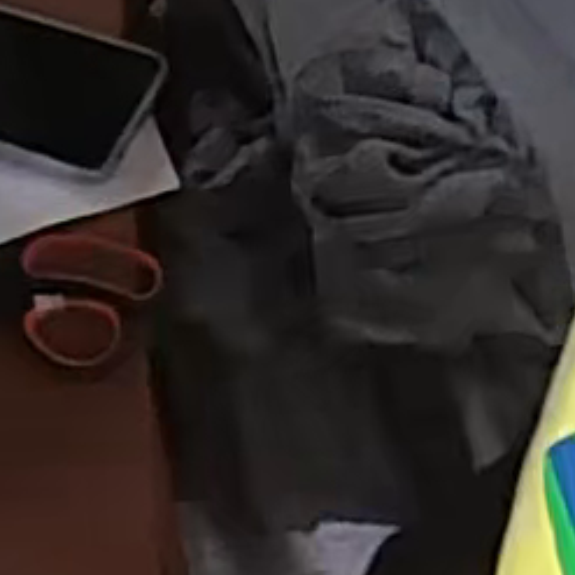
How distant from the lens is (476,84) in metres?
0.602

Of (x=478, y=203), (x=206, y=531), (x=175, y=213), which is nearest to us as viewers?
(x=478, y=203)

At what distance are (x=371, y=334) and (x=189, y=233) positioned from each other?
99 mm

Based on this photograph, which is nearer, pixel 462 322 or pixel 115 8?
pixel 462 322

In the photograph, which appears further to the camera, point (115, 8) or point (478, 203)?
point (115, 8)

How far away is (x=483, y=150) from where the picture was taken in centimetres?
59.0

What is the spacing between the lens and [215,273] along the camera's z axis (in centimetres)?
68.0

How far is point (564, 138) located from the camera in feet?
1.915

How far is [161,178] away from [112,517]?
165 millimetres

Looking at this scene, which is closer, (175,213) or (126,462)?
(126,462)

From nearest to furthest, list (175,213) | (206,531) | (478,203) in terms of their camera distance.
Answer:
(478,203), (175,213), (206,531)

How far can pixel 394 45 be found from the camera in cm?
60.9

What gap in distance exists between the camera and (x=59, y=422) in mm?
612

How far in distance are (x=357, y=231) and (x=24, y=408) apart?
0.158 meters

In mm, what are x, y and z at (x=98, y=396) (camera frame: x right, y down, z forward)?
(-79, 46, 615)

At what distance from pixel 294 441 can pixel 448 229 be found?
165mm

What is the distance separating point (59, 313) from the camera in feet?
2.043

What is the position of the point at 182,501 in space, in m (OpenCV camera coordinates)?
(-0.054, 0.110, 0.751)

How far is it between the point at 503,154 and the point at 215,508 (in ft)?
0.862

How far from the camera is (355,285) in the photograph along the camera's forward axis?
638mm

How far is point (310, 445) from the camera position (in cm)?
71.5

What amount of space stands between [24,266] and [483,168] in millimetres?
204

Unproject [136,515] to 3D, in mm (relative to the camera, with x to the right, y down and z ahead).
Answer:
(-62, 93, 596)
